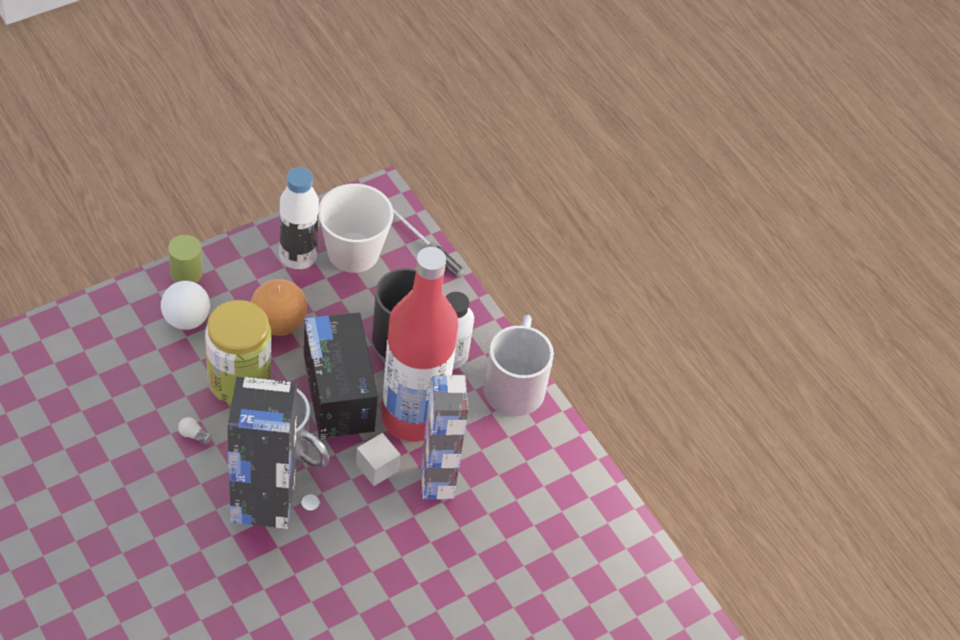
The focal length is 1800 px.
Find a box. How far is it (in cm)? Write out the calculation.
Pixel: (340, 375)
Edges: (329, 316), (351, 434)
Apparent size = √((351 − 329)² + (434 − 316)²) = 120 px
Real size ≈ 14.0 cm
Depth = focal length × real size / apparent size = 1800 × 14.0 / 120 = 210.0 cm
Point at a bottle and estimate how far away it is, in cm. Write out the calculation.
Pixel: (298, 220)
Edges: (280, 218), (317, 218)
Apparent size = 317 − 280 = 37 px
Real size ≈ 4.4 cm
Depth = focal length × real size / apparent size = 1800 × 4.4 / 37 = 214.1 cm
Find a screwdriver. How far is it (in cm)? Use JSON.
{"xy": [450, 263], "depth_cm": 224.5}
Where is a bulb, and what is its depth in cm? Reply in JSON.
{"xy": [193, 430], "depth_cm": 206.1}
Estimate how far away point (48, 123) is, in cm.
312.9
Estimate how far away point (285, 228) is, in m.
2.179
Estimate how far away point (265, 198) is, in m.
3.076
